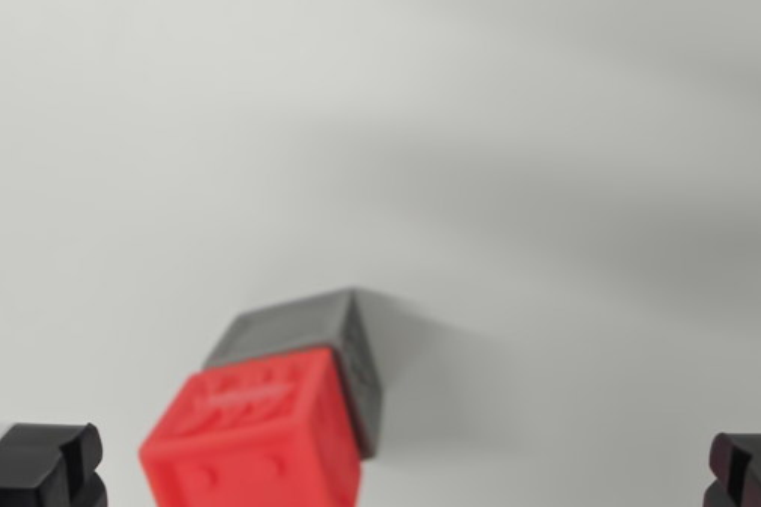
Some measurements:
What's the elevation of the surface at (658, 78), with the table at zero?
Measured up from the table, the surface at (658, 78) is at 0.0 inches.
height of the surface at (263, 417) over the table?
Relative to the table, the height of the surface at (263, 417) is 3.9 inches.
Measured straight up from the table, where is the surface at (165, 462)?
Relative to the table, the height of the surface at (165, 462) is 4.2 inches.
